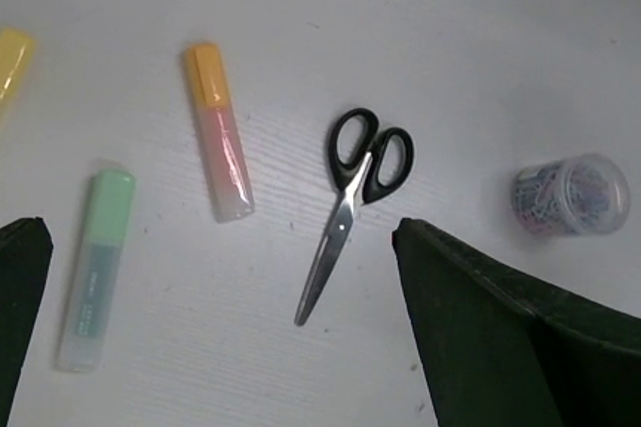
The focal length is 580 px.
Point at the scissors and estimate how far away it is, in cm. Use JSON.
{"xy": [353, 174], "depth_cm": 40.7}
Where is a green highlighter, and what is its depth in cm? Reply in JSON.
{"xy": [113, 187], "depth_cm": 34.9}
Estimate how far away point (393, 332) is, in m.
0.399
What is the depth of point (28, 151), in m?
0.350
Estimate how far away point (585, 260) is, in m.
0.457
